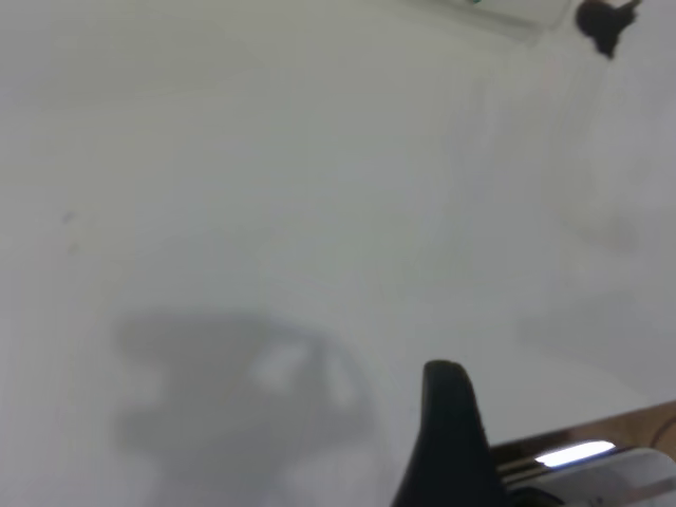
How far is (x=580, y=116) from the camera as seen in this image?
484mm

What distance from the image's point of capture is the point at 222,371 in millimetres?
437

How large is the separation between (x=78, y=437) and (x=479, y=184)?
32.2 centimetres

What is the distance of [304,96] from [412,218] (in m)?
0.116

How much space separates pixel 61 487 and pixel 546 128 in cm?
41.4

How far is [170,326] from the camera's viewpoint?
1.429ft

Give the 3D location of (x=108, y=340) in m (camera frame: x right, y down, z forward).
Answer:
(-0.156, 0.053, 0.430)

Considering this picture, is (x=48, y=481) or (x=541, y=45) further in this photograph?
(x=541, y=45)

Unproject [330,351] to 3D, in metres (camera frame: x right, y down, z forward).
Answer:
(-0.011, 0.062, 0.447)

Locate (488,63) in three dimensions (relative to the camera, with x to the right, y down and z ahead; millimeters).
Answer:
(105, -146, 479)

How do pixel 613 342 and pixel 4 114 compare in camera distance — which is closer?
pixel 4 114

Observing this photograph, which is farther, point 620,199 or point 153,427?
point 620,199

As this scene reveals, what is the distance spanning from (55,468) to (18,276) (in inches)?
4.98

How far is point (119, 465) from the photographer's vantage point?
42.3cm

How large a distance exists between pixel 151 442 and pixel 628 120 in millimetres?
410

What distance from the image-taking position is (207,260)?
44.3 centimetres

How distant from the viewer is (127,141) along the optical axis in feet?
1.456

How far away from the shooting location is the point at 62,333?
427mm

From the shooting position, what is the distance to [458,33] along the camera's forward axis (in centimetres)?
47.9

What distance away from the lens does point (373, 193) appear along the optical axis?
1.511 feet

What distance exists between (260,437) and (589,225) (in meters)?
0.280
